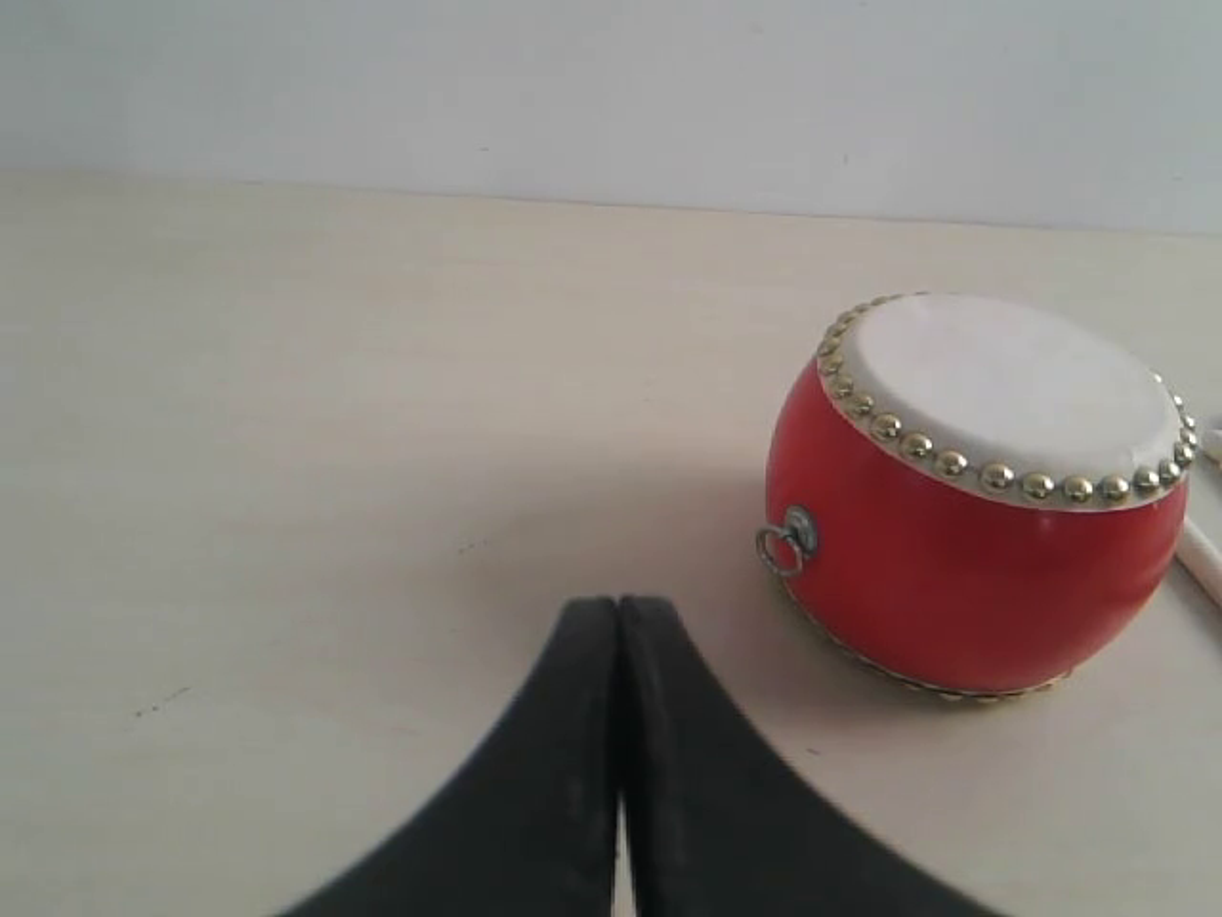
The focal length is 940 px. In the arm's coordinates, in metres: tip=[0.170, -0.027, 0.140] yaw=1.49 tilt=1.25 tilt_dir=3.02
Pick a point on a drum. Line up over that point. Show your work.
Drum: at (978, 463)
Where the gripper would land: below the image
Error right in the image ≈ 0.117 m
Error up in the image ≈ 0.136 m
Image right, in the arm's axes = (cos(yaw), sin(yaw)) = (cos(1.49), sin(1.49)) = (0.081, 0.997)
Image up, in the arm's axes = (-sin(yaw), cos(yaw)) = (-0.997, 0.081)
Move = error right × image right + error up × image up = 0.117 × (0.081, 0.997) + 0.136 × (-0.997, 0.081) = (-0.126, 0.128) m
Goal = tip + move = (0.170, -0.027) + (-0.126, 0.128) = (0.044, 0.101) m
Distance to move = √((-0.126)² + 0.128²) = 0.180 m
Lined up to begin with (within 0.02 m)? 0.180 ≥ 0.02, so no
